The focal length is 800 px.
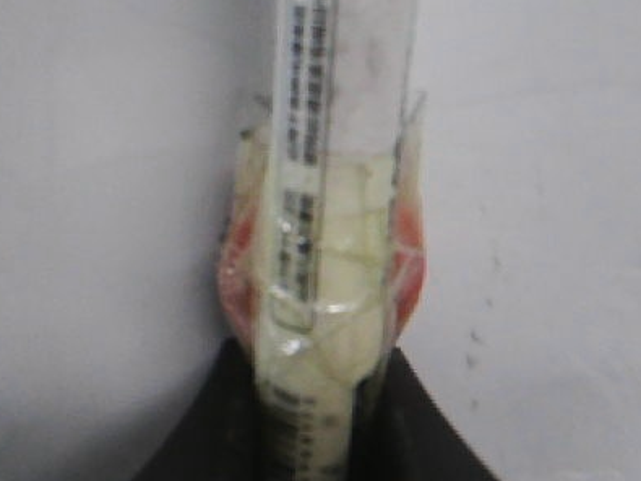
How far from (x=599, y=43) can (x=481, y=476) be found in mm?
68

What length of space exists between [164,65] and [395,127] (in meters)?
0.040

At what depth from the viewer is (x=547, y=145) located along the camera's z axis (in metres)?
0.123

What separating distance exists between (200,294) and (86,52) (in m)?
0.040

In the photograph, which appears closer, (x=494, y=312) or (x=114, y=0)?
(x=114, y=0)

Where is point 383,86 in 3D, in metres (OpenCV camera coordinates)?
(0.007, -0.016, 0.084)

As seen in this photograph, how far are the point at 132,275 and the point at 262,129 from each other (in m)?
0.036

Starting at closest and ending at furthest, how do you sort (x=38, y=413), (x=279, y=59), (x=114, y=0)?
(x=279, y=59)
(x=114, y=0)
(x=38, y=413)

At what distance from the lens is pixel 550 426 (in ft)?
0.462

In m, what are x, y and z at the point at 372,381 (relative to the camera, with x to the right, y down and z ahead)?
(0.006, 0.017, 0.099)

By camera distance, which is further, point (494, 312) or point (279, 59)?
point (494, 312)

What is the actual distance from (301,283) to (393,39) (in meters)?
0.029

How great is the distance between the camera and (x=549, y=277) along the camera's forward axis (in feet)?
0.429

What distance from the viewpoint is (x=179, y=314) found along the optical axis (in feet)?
0.413

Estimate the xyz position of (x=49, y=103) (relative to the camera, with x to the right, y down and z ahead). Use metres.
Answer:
(-0.038, -0.019, 0.112)

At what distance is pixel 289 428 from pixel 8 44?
64 mm

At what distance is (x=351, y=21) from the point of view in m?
0.080

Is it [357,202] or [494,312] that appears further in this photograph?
[494,312]

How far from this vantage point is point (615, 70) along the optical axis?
0.120 m

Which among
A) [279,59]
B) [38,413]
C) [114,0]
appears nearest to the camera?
[279,59]

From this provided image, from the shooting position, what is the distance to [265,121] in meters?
0.113

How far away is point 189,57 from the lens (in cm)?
11.2

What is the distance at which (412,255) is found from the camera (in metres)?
0.114
